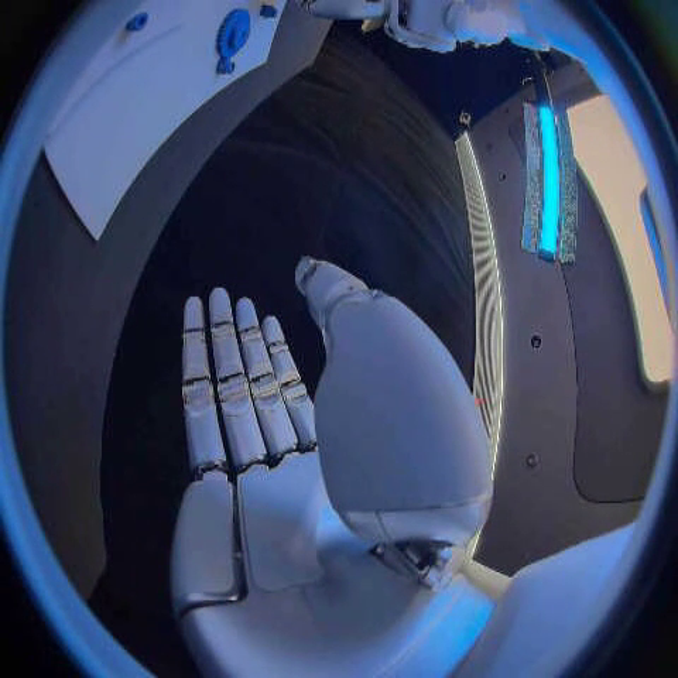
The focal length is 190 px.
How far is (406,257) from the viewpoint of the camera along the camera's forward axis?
34.14 inches

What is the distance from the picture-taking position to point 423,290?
2.963ft

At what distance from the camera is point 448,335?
3.211 ft

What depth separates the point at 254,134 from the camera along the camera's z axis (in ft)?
1.937

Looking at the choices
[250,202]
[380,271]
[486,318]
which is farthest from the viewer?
[486,318]

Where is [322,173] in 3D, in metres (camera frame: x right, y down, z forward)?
(-0.049, -0.574, 0.705)

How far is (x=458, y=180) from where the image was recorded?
128.0cm

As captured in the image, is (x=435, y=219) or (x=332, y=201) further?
(x=435, y=219)

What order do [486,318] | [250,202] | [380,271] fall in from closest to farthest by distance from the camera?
[250,202]
[380,271]
[486,318]

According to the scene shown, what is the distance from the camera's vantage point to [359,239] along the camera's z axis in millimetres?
757

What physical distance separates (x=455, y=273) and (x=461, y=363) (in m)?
0.462

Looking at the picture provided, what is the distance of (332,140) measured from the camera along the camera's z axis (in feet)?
2.431

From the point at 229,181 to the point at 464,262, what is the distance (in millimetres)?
1420

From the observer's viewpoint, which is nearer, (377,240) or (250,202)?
(250,202)

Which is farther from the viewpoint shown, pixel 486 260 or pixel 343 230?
pixel 486 260

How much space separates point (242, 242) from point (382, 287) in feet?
1.840

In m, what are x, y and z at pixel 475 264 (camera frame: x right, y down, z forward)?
(1.065, -0.453, 1.174)

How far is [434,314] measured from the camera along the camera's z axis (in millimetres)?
931

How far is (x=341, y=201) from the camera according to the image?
2.404ft

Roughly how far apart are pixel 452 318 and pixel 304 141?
1086mm

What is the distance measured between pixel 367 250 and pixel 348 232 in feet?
0.345

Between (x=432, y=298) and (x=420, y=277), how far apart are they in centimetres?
12.3

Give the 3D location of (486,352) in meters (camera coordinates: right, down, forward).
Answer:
(1.100, 0.074, 1.125)
